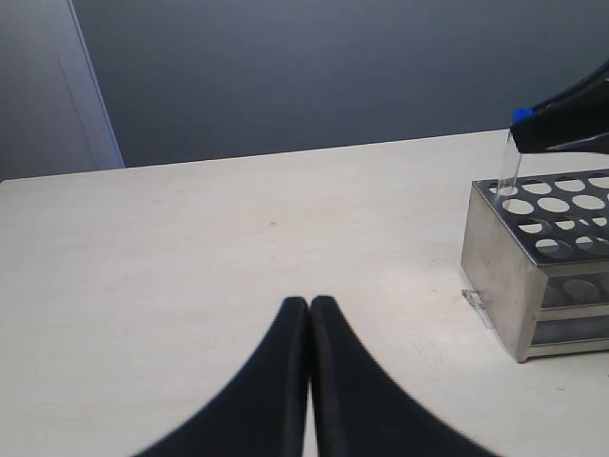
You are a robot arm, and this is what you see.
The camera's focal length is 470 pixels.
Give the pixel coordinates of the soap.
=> I can't spot any soap.
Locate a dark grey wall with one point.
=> 313,67
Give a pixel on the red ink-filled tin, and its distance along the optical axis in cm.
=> I can't see the red ink-filled tin here.
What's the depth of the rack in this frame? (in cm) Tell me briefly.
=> It's roughly 34.4 centimeters from the lens.
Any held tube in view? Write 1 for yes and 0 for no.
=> 1
